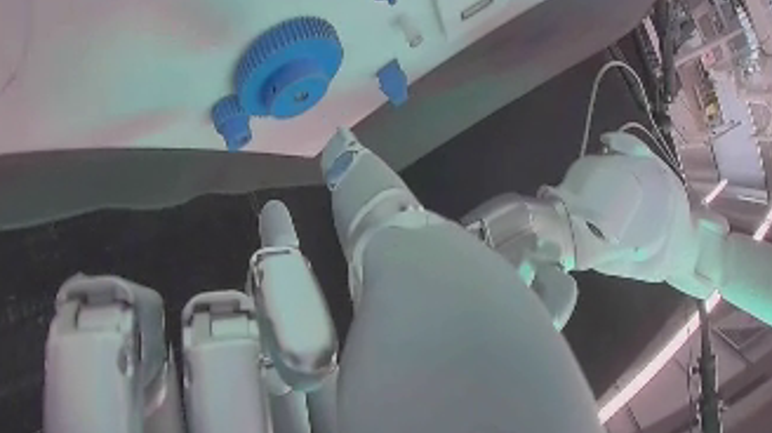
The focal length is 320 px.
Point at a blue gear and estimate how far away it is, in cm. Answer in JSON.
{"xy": [295, 64], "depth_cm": 14.6}
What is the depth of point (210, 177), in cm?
25.1
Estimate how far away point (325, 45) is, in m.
0.15
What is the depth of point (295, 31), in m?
0.14
